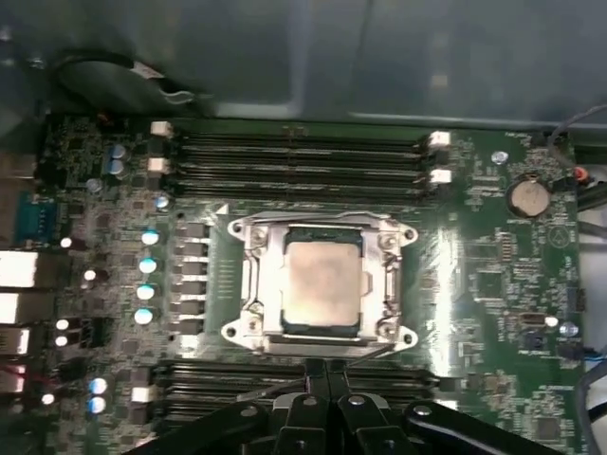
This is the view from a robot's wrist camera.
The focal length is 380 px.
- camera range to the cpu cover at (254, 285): 199mm
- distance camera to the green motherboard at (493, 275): 205mm
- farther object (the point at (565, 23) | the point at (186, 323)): The point at (186, 323)
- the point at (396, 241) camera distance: 201mm
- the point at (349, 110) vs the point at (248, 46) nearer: The point at (248, 46)
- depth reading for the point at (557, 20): 128mm
